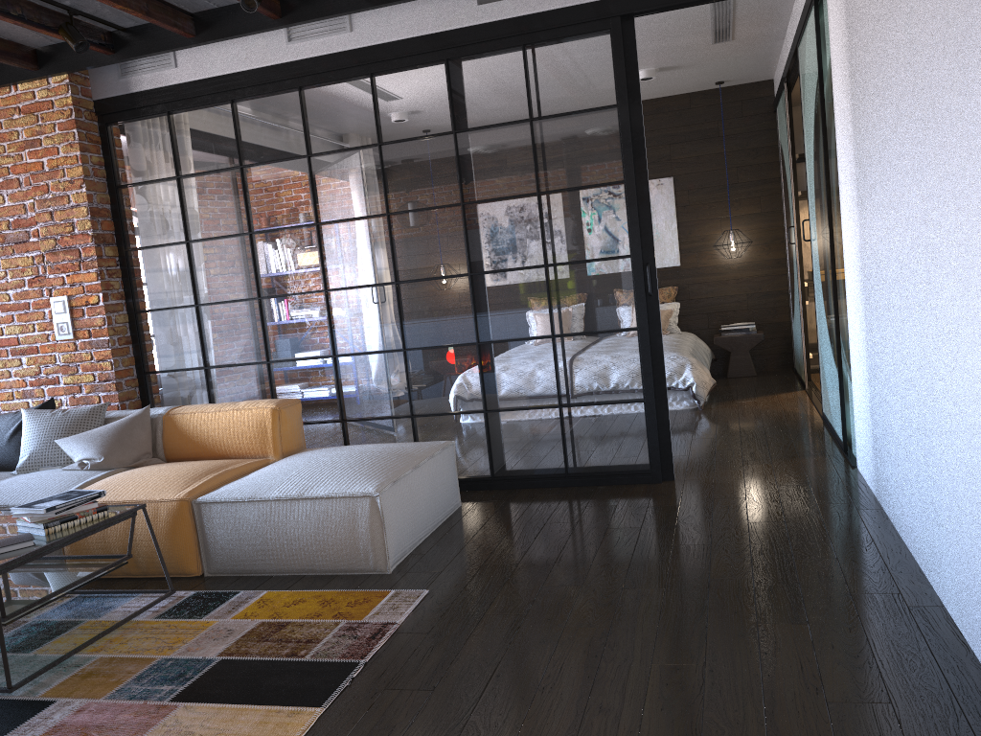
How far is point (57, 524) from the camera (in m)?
3.199
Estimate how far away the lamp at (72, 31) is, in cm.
428.4
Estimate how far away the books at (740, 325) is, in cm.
807.6
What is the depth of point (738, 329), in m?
8.060
